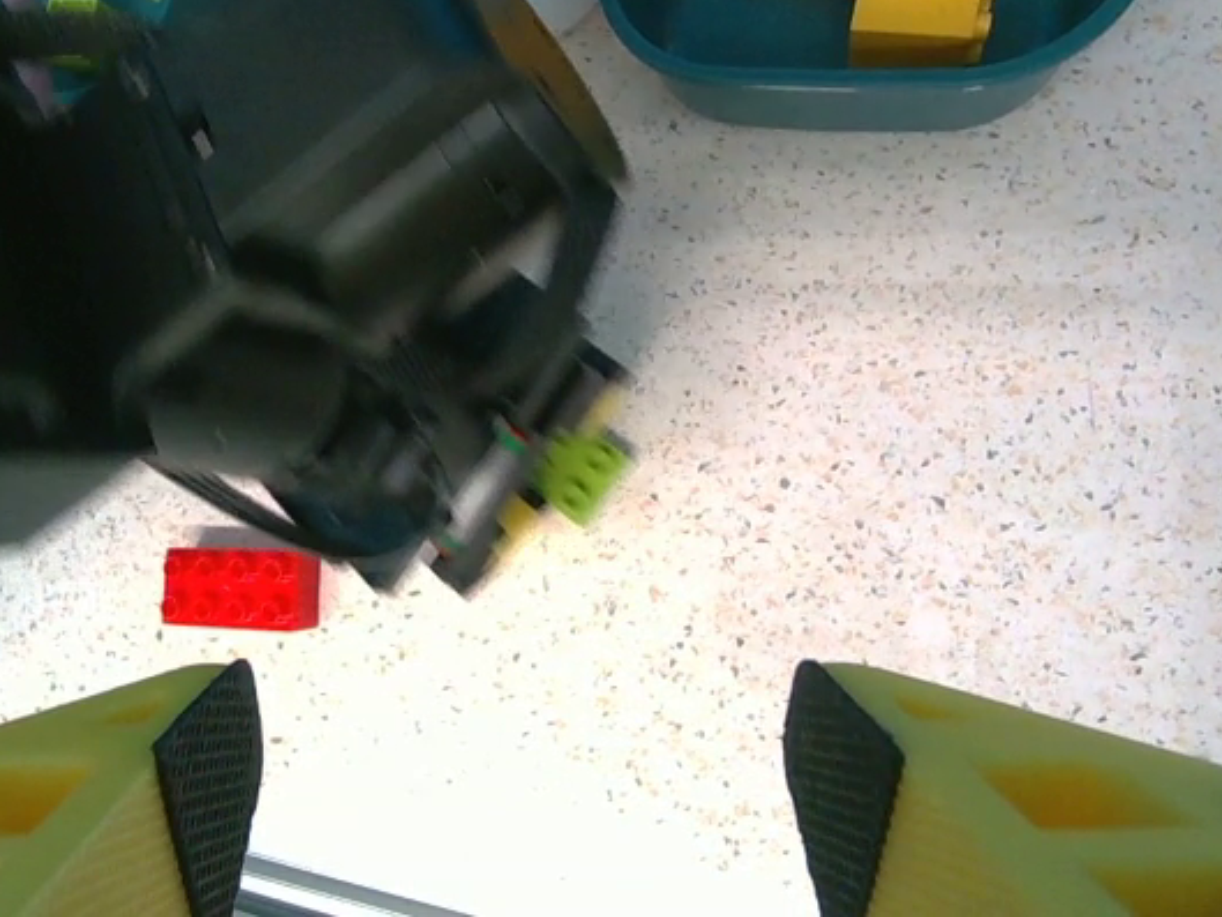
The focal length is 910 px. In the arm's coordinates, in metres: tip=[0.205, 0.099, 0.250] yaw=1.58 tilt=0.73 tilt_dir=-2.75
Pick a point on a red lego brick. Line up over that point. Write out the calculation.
Red lego brick: at (266, 592)
Spot straight below the gripper: (742, 600)
Error right in the image ≈ -0.183 m
Error up in the image ≈ 0.003 m
Image right, in the arm's axes = (cos(yaw), sin(yaw)) = (cos(1.58), sin(1.58)) = (-0.009, 1.000)
Image up, in the arm's axes = (-sin(yaw), cos(yaw)) = (-1.000, -0.009)
Move = error right × image right + error up × image up = -0.183 × (-0.009, 1.000) + 0.003 × (-1.000, -0.009) = (-0.001, -0.183) m
Goal = tip + move = (0.205, 0.099) + (-0.001, -0.183) = (0.204, -0.084) m
Length of the move = √((-0.001)² + (-0.183)²) = 0.183 m
Lined up before the move (within 0.02 m)? 0.183 ≥ 0.02, so no
